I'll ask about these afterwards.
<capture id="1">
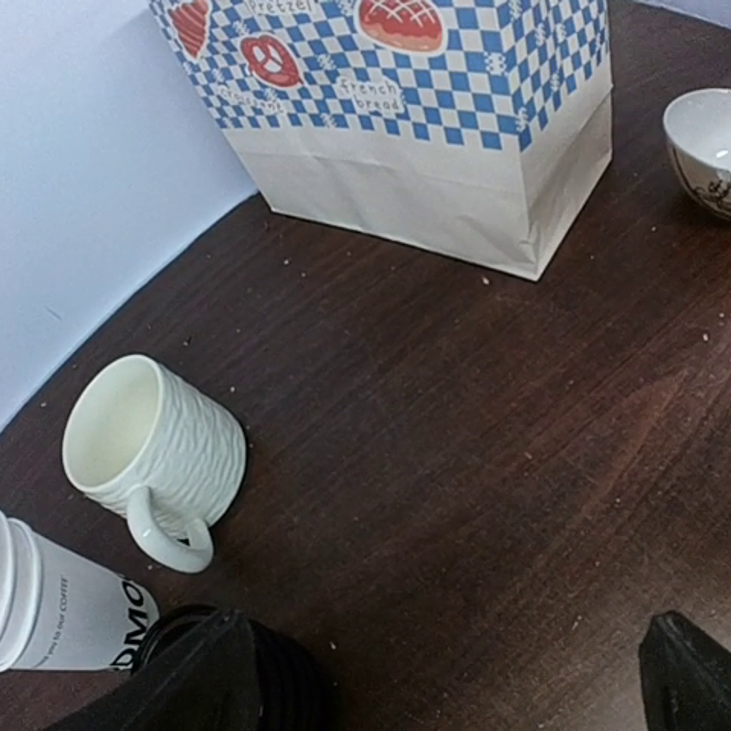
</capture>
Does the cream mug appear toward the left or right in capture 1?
left
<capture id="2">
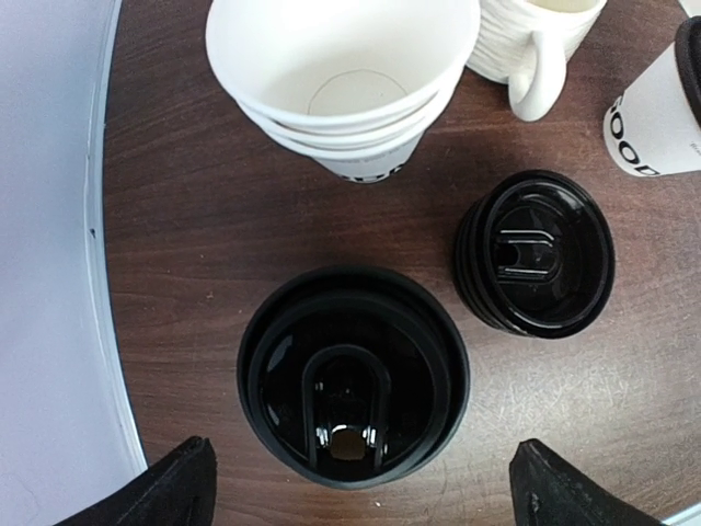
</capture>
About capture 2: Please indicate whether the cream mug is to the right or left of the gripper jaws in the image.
right
